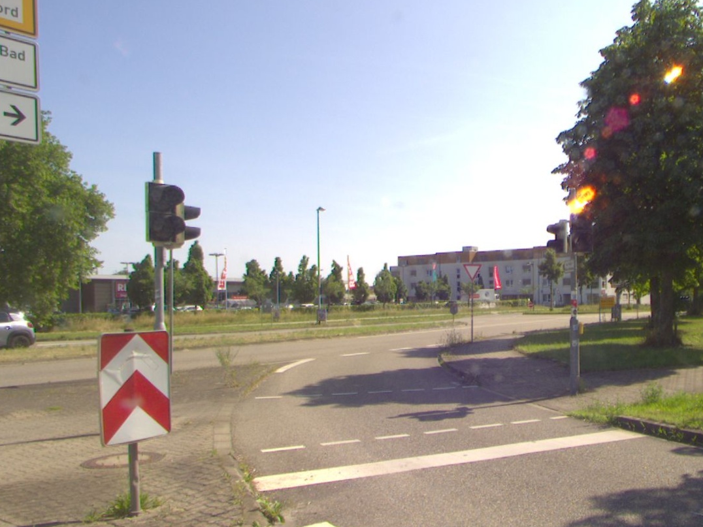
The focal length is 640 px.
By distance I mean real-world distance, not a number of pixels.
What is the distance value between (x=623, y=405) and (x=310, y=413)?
4.79 m

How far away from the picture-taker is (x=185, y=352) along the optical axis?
2326cm

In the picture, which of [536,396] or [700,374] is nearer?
[536,396]

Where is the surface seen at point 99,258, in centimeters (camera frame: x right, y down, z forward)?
(-1854, -25, 5211)

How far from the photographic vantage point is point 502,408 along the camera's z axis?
32.9 ft

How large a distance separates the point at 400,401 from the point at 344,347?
14862mm

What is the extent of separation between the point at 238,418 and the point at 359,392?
3.30 m

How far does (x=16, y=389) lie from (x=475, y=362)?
10514 mm

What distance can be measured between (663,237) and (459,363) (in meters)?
6.12

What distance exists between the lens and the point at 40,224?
153ft

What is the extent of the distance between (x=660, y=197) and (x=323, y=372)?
9.88 m

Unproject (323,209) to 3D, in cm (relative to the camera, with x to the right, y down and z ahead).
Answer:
(-187, -392, 5024)

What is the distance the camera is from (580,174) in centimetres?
1792

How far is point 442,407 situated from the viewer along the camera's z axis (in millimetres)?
10215

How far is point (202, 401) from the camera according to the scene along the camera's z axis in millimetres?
11653

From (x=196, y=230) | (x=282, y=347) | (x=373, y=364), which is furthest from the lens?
(x=282, y=347)

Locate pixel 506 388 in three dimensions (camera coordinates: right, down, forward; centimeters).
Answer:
(307, 240, 1233)

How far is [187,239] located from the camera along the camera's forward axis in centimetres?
925

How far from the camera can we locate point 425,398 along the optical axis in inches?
455

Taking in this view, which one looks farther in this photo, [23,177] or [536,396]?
[23,177]

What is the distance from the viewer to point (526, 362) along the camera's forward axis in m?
16.4

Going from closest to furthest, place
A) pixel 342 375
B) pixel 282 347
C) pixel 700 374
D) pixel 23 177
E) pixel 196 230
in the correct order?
pixel 196 230 < pixel 700 374 < pixel 342 375 < pixel 282 347 < pixel 23 177

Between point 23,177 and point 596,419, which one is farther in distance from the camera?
point 23,177
